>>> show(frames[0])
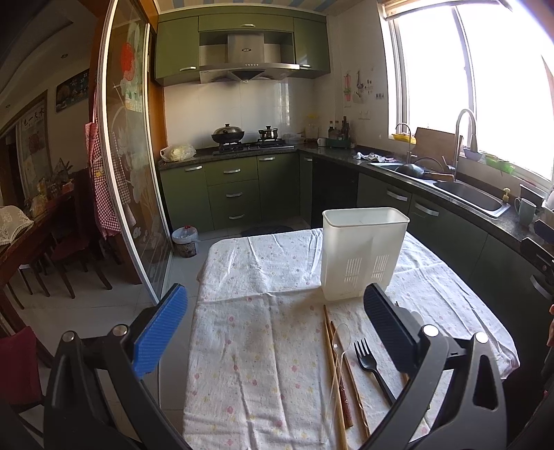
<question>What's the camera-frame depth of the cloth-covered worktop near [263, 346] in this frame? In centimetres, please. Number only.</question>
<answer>29.4</answer>
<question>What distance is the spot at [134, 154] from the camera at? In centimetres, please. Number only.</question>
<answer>112.4</answer>
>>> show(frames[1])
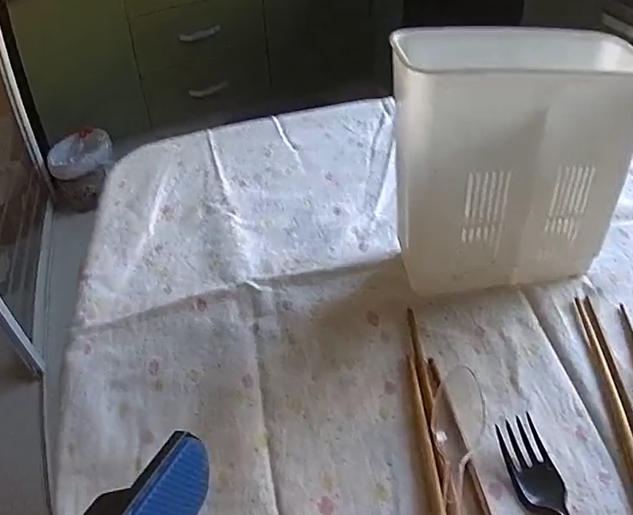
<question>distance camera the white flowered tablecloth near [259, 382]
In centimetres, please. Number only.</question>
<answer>30.8</answer>
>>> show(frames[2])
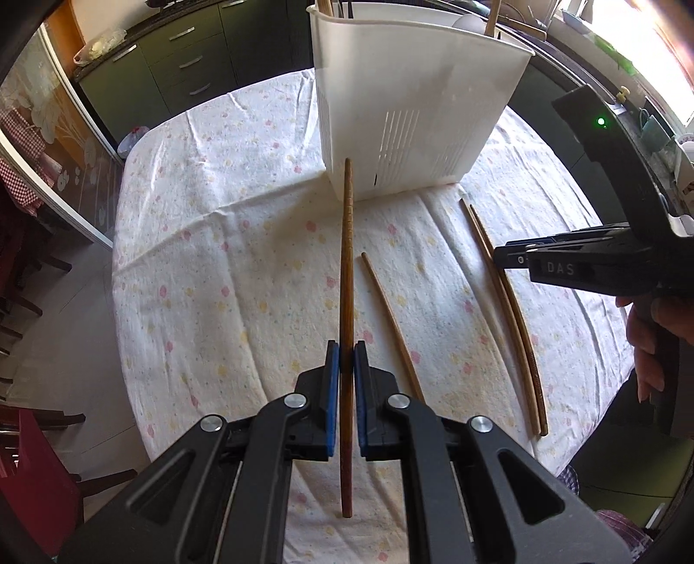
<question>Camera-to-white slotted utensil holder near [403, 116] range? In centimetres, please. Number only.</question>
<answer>14.3</answer>
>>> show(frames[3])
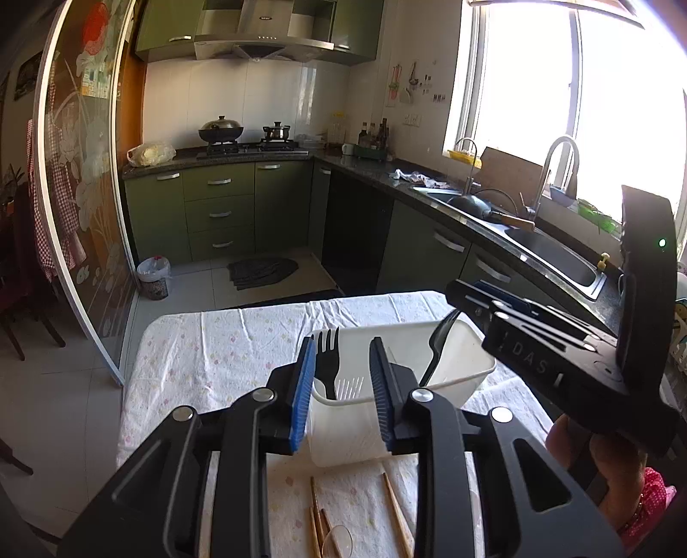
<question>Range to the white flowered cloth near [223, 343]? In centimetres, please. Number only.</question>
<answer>36.6</answer>
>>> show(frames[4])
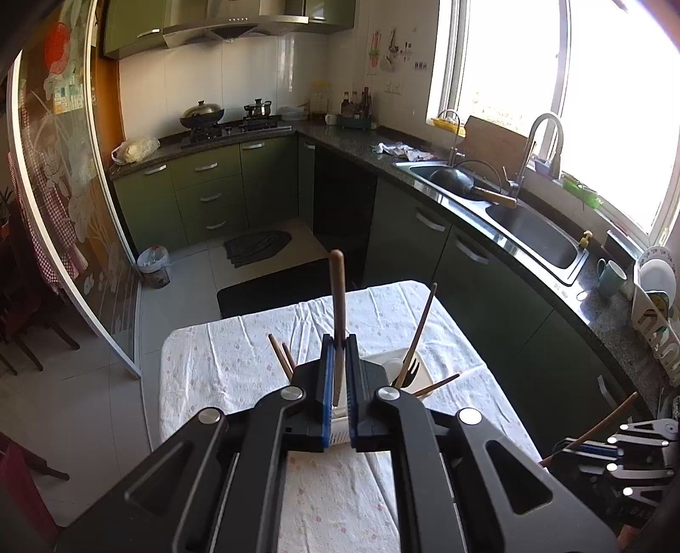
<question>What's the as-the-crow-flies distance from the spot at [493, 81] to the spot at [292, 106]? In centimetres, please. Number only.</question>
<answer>163.8</answer>
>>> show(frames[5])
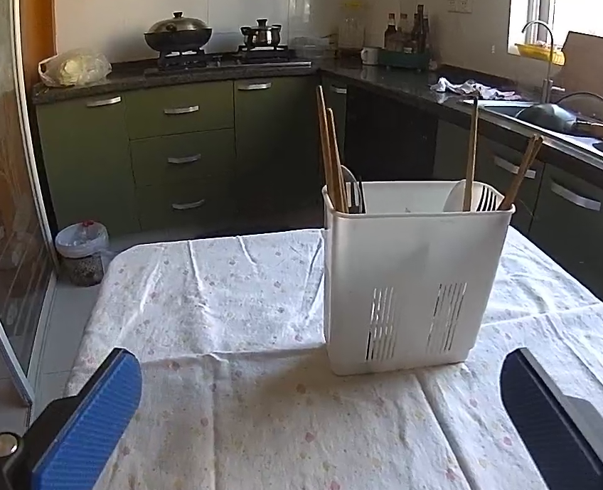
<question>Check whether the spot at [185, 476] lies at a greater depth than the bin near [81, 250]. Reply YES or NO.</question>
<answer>NO</answer>
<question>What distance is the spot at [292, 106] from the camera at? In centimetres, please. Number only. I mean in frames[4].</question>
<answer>189.4</answer>
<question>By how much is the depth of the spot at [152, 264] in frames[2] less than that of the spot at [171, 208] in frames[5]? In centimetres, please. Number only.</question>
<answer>178.7</answer>
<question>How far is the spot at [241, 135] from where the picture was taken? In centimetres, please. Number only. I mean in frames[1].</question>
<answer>52.6</answer>
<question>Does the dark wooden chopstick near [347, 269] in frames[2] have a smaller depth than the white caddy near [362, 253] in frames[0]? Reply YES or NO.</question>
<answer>YES</answer>
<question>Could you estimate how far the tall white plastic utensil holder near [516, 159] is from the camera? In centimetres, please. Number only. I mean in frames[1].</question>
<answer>26.6</answer>
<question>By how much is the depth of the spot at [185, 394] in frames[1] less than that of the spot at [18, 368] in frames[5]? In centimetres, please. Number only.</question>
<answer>79.9</answer>
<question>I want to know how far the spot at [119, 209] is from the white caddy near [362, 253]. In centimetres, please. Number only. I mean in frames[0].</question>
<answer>105.6</answer>
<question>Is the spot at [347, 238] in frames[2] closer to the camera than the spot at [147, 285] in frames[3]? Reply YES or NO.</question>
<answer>YES</answer>
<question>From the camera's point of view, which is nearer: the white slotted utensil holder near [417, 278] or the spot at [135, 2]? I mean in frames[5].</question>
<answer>white slotted utensil holder near [417, 278]</answer>
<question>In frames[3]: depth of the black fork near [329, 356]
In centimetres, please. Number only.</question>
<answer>19.2</answer>
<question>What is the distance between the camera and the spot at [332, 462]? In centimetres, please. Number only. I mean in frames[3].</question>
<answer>22.4</answer>
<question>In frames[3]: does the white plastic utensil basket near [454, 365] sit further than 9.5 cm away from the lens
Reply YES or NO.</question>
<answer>YES</answer>
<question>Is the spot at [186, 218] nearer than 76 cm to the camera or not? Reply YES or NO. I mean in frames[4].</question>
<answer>NO</answer>
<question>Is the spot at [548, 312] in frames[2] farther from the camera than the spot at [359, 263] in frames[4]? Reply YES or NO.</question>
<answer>NO</answer>
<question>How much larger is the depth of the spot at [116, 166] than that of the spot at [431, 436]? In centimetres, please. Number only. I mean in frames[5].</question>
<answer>148.9</answer>
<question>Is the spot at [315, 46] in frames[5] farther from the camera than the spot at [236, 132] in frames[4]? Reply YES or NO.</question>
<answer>YES</answer>
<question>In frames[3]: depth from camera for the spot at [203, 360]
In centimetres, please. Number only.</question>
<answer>33.1</answer>
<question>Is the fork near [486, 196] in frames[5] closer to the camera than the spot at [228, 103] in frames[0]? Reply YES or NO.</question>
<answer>YES</answer>
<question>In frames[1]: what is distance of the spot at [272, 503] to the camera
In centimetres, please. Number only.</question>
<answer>25.0</answer>
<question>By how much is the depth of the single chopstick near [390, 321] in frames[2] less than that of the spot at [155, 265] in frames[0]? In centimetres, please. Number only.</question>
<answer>111.9</answer>
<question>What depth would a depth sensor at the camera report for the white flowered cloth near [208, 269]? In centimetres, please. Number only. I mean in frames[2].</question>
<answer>20.5</answer>
